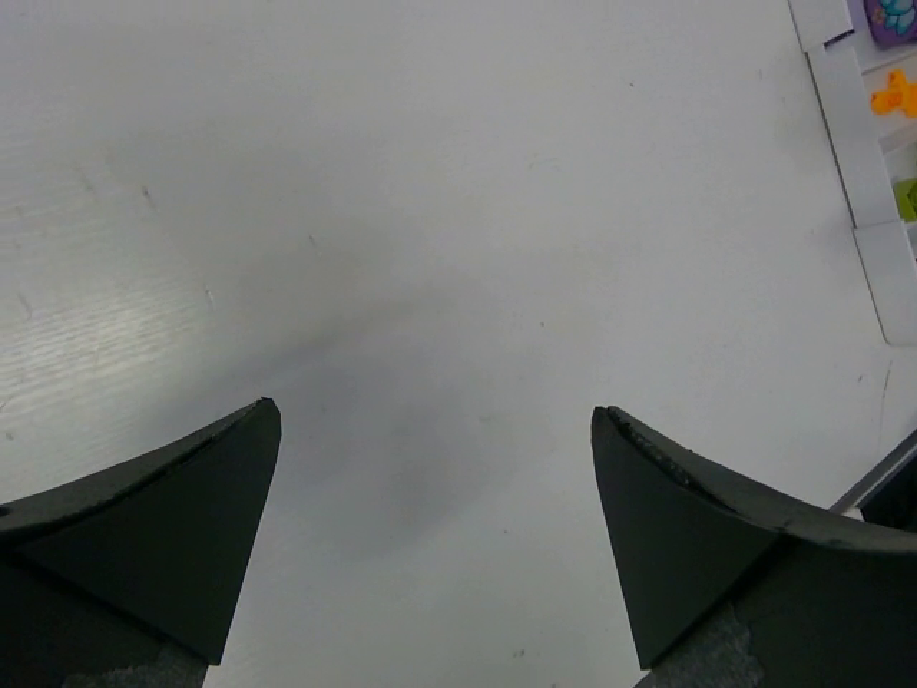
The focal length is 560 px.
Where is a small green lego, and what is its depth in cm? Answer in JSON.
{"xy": [906, 189], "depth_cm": 55.1}
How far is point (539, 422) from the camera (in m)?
0.385
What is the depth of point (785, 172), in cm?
50.8
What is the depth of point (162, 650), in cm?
9.3
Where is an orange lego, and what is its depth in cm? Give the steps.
Pixel: (893, 93)
Opposite edges: (894, 69), (894, 109)
Size in the image = 109 − 69 = 40 px
True size ≈ 4.2 cm
Distance from the camera = focal length × true size ÷ size in the image = 560 × 4.2 ÷ 40 = 58.8 cm
